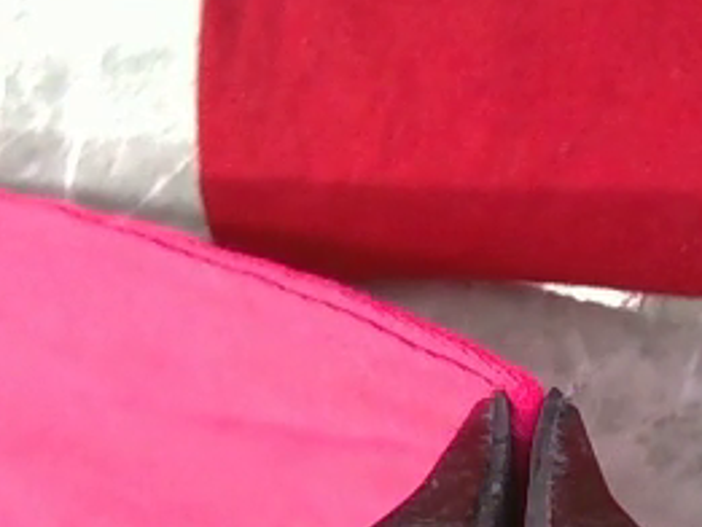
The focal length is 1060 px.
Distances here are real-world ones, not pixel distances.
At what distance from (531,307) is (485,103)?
0.160ft

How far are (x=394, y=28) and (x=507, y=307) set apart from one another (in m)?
0.066

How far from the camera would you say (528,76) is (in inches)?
8.35

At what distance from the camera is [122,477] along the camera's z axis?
0.278 metres

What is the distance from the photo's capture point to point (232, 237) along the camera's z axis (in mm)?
255

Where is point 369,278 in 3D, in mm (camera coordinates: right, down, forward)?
(5, 3, 250)

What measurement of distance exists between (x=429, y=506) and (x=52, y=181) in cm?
23.0

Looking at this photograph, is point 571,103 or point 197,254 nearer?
point 571,103

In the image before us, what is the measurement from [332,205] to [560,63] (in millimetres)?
60

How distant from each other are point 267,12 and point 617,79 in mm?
82

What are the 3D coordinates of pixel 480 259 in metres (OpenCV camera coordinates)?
(0.027, -0.001, 0.223)

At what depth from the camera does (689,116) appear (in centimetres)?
19.4

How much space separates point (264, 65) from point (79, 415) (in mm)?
104

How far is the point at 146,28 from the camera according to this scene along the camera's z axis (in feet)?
0.971

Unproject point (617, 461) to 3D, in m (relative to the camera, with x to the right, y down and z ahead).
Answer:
(0.058, 0.043, 0.224)

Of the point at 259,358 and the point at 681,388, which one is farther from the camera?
the point at 259,358

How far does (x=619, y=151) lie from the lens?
0.201 meters

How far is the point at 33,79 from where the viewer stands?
315 millimetres

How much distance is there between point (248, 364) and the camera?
0.257 meters

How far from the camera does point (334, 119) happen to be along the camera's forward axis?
0.235 meters
